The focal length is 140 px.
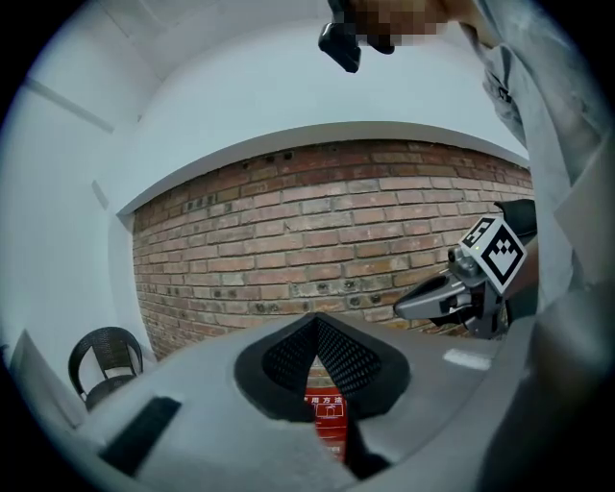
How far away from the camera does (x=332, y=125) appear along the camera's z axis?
1.236 ft

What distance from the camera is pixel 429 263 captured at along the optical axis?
450 millimetres

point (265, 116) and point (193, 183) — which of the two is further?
point (193, 183)

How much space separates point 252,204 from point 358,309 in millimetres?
563

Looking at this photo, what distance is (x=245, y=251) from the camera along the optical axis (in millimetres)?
528

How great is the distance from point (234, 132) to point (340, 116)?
0.361m

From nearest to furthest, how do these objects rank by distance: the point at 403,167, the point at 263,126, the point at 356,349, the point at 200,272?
the point at 356,349 < the point at 263,126 < the point at 403,167 < the point at 200,272

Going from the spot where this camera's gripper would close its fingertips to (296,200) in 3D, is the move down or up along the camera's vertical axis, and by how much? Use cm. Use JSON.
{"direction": "up", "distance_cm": 21.6}

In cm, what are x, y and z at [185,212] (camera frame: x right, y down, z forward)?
(-61.2, -15.5, 57.7)

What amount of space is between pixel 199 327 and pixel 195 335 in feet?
0.243

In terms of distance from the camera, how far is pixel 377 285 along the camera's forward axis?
47.0 cm

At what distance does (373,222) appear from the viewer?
0.483 m

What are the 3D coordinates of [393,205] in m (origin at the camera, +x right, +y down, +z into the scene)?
(0.303, -0.144, 0.478)

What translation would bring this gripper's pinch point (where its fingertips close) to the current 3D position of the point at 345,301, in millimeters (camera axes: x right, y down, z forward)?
(115, 146, 371)

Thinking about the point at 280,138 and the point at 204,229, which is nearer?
the point at 280,138

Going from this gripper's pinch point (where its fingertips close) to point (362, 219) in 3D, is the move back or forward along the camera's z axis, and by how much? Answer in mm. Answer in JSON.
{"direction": "forward", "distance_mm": 377}

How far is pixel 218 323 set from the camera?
529 mm

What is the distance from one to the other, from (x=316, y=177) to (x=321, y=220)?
16.8cm

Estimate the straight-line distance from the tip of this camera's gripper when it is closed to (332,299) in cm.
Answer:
40.6

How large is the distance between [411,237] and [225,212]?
735mm

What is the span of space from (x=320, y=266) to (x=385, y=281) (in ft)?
0.778

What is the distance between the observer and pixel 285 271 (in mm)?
508

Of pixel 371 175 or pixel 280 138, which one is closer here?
pixel 280 138

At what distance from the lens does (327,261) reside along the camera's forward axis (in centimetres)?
49.4

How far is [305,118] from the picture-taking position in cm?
37.4

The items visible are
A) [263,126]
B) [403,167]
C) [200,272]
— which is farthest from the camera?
[200,272]

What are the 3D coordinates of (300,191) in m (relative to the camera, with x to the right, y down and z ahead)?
(-0.037, -0.195, 0.517)
